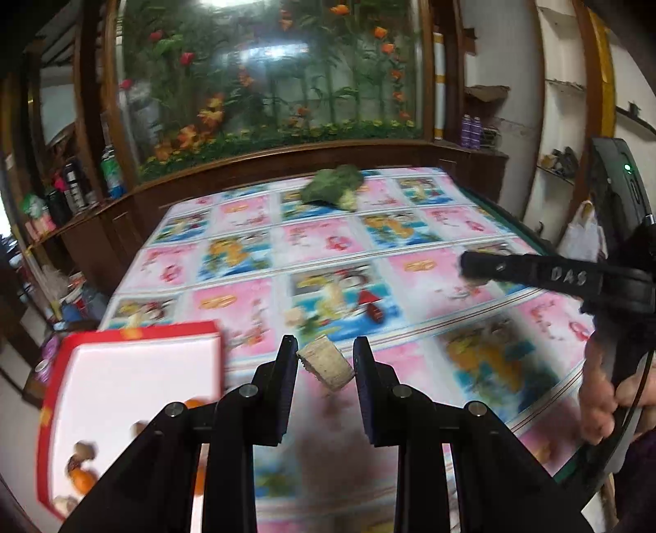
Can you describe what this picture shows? A black two-fingered gripper holds a small pale chunk over a table with a colourful patterned cover, with a tray of small items to the left and a person's hand on a black handle to the right.
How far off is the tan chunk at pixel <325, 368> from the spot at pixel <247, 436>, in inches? 1.8
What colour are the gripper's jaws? The gripper's jaws are black.
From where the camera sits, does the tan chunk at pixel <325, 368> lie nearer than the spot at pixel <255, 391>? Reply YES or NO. NO
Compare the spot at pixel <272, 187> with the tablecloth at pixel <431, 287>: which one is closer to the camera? tablecloth at pixel <431, 287>
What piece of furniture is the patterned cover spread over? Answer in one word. Table
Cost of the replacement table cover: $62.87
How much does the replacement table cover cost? The replacement table cover costs $62.87.
